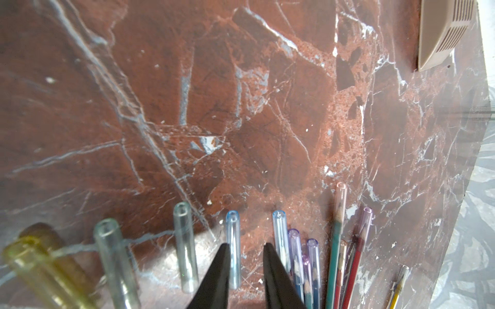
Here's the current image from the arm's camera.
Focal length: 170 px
Measured from the fingertips, the loose caps at column 184, row 248 is 3.5 cm away.
